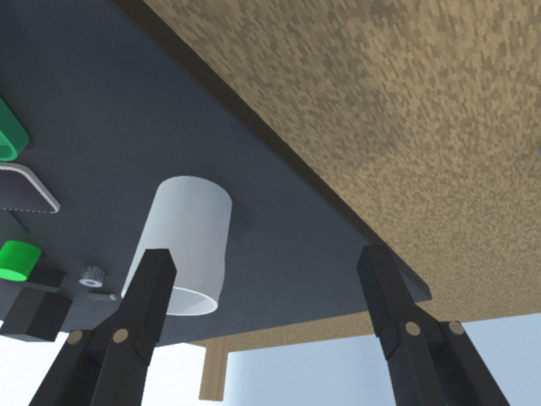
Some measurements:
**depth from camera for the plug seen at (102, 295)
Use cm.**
54.1

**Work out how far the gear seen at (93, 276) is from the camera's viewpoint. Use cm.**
44.3

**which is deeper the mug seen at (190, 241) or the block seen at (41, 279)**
block

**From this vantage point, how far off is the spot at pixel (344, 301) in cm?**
54.5

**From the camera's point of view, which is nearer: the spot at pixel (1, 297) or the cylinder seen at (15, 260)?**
cylinder seen at (15, 260)

